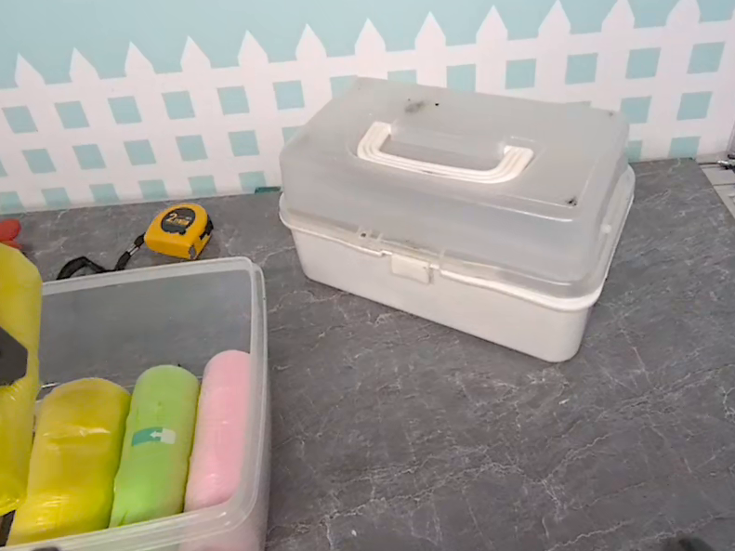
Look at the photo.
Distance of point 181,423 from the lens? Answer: Around 43.4 cm.
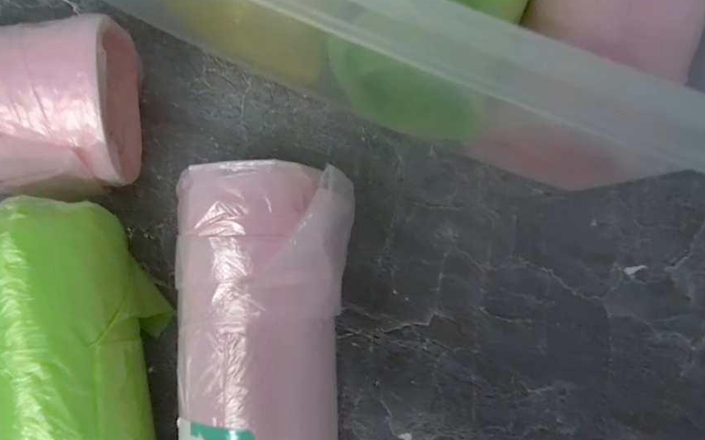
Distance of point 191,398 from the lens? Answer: Around 14.8 cm.
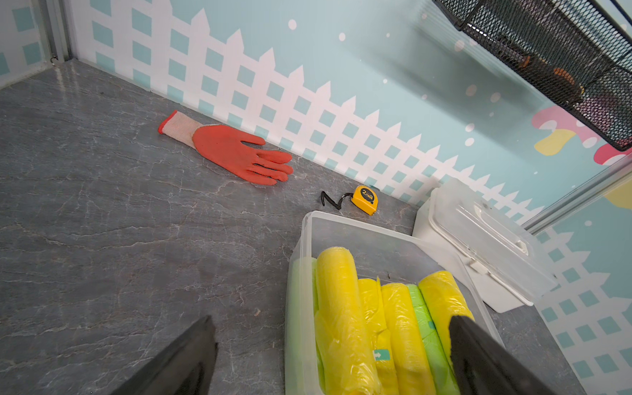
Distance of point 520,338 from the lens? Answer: Around 49.2 cm.
